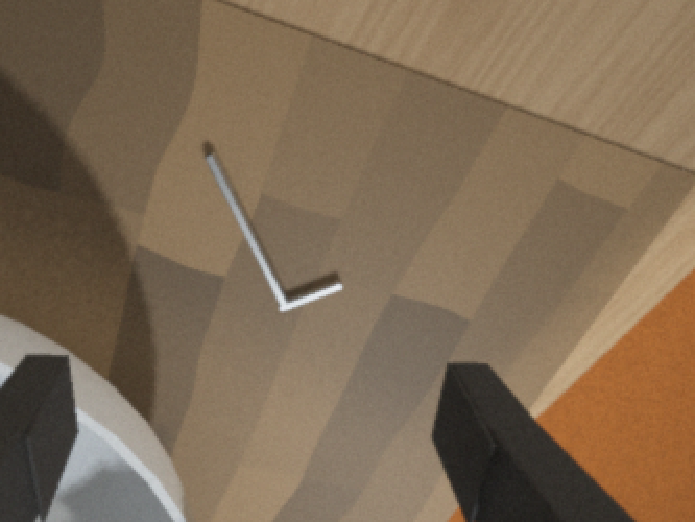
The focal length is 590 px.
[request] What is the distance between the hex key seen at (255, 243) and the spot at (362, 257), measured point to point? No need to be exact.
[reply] 0.03 m or so.
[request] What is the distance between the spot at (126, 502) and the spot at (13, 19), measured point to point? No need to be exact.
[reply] 0.17 m or so.
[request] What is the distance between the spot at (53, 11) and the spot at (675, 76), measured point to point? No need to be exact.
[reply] 0.17 m or so.
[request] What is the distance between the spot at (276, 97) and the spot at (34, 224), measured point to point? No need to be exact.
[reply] 0.08 m or so.
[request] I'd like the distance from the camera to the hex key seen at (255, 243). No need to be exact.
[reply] Approximately 0.18 m.
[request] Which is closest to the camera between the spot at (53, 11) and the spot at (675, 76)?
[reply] The spot at (53, 11) is nearer the lens.
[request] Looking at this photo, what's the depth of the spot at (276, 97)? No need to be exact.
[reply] I'd say 0.16 m.
